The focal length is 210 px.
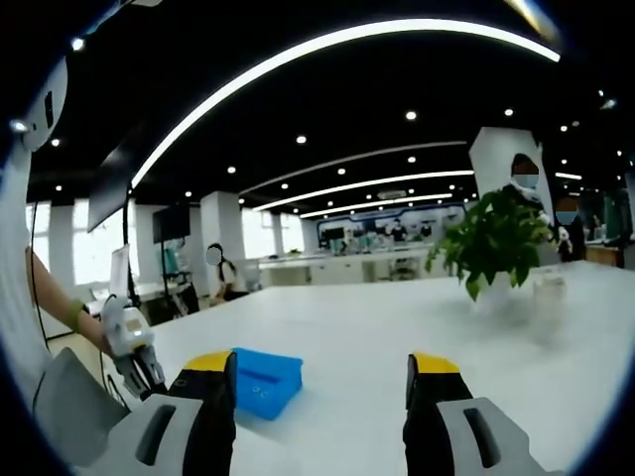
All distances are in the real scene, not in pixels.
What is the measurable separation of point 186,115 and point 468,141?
428.4cm

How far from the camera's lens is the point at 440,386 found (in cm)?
8.9

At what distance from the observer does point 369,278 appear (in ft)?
10.332

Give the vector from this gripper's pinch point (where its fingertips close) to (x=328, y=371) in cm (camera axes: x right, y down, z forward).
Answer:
(1.3, 16.9, 24.3)

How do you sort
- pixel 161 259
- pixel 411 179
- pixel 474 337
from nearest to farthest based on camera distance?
pixel 474 337 < pixel 161 259 < pixel 411 179

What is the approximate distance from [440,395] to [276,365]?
13.02 inches

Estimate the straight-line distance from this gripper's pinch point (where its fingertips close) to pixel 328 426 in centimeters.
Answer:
19.9

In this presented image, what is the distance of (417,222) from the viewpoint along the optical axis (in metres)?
4.387

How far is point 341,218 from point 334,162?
159.5 centimetres

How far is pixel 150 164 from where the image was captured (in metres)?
1.971

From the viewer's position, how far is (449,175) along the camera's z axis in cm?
381.2

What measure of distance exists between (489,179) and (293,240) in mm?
4136

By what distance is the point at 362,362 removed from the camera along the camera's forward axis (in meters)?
0.386

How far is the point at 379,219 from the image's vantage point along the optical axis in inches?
183.83

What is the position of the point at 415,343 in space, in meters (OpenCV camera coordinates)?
(0.220, 0.207, 0.419)

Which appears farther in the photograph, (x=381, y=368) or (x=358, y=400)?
(x=381, y=368)

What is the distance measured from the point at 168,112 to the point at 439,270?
12.499ft

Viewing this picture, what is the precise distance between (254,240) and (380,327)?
453.3 centimetres

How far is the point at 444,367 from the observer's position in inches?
4.27

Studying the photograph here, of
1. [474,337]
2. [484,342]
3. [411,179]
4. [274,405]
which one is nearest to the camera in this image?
[274,405]

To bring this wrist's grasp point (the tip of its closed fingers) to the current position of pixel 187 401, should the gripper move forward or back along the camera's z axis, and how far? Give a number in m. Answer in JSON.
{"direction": "back", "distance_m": 0.054}

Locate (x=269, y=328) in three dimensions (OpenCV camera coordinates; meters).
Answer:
(-0.163, 0.240, 0.632)

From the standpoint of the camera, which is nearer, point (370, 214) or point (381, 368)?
point (381, 368)

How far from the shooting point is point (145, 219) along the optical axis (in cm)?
319.6

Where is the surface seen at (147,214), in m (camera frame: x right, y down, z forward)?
(-3.627, -0.832, 3.241)

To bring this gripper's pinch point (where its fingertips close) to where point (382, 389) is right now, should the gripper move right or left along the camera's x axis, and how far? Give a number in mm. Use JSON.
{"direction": "right", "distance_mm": 99}

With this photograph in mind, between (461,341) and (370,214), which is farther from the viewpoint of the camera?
(370,214)
